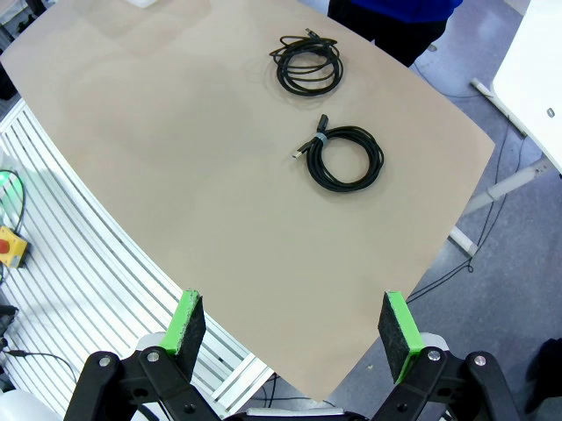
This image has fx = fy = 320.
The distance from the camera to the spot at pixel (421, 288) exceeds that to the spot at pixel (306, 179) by 34.8 inches.
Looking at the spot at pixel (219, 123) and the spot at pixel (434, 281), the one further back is the spot at pixel (434, 281).
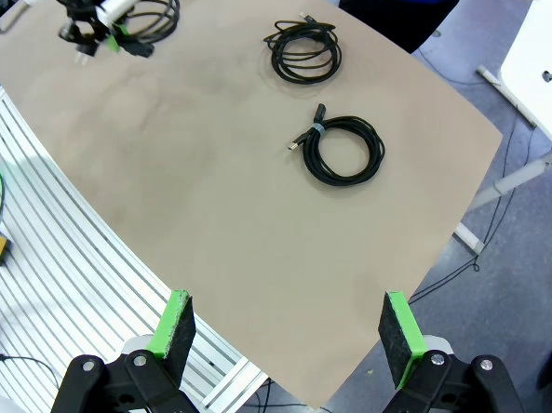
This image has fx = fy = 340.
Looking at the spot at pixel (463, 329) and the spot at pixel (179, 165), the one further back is the spot at pixel (463, 329).
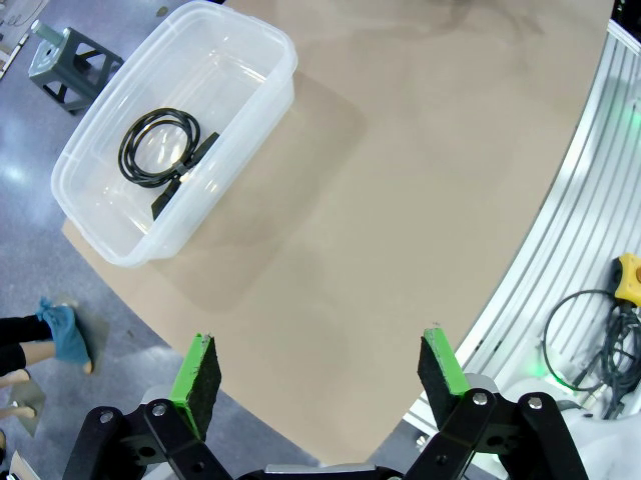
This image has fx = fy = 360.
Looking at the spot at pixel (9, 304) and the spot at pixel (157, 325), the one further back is the spot at pixel (9, 304).
